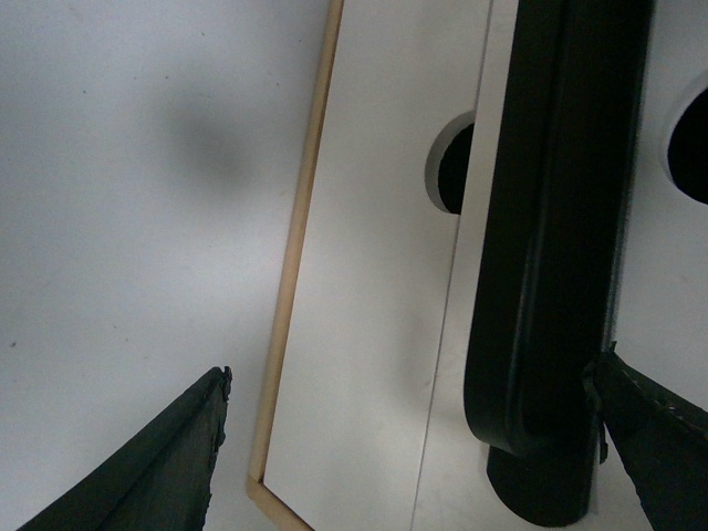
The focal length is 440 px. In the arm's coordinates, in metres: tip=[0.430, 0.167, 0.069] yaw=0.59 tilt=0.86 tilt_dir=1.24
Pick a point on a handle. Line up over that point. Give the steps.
Handle: at (552, 220)
Spot straight below the gripper: (153, 302)
Gap right in the picture ≈ 0.029 m
Gap up in the picture ≈ 0.035 m
Picture right, in the arm's axes = (cos(yaw), sin(yaw)) = (cos(0.59), sin(0.59)) = (0.831, 0.556)
Picture up, in the arm's axes = (-sin(yaw), cos(yaw)) = (-0.556, 0.831)
Move = gap right · picture right + gap up · picture up = 0.029 · (0.831, 0.556) + 0.035 · (-0.556, 0.831) = (0.005, 0.045) m
New position = tip + move = (0.430, 0.167) + (0.005, 0.045) = (0.435, 0.212) m
Length of the move = √(0.005² + 0.045²) = 0.045 m
Lined up already (within 0.02 m)? 0.045 ≥ 0.02, so no
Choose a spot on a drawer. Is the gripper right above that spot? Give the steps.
Drawer: at (672, 266)
Spot straight below the gripper: (153, 302)
Gap right in the picture ≈ 0.056 m
Gap up in the picture ≈ 0.025 m
Picture right, in the arm's axes = (cos(yaw), sin(yaw)) = (cos(0.59), sin(0.59)) = (0.831, 0.556)
Picture up, in the arm's axes = (-sin(yaw), cos(yaw)) = (-0.556, 0.831)
Move = gap right · picture right + gap up · picture up = 0.056 · (0.831, 0.556) + 0.025 · (-0.556, 0.831) = (0.033, 0.052) m
New position = tip + move = (0.430, 0.167) + (0.033, 0.052) = (0.463, 0.219) m
Length of the move = √(0.033² + 0.052²) = 0.062 m
Lined up (within 0.02 m)? 0.062 ≥ 0.02, so no
